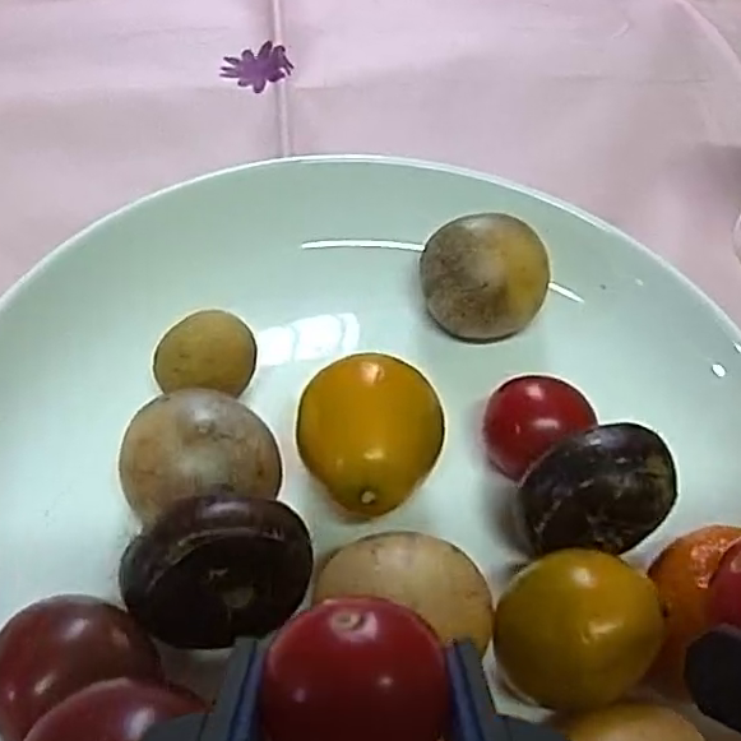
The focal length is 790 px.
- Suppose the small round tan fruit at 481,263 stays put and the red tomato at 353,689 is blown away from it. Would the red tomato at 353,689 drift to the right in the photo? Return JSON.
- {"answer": "no"}
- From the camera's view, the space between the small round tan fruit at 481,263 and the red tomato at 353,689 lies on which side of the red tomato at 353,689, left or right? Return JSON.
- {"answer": "right"}
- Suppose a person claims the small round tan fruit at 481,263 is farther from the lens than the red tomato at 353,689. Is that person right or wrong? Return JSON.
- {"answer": "right"}
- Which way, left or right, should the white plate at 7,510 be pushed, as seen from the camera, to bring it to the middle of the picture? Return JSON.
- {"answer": "right"}
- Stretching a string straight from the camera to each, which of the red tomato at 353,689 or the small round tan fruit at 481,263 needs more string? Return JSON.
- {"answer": "the small round tan fruit"}
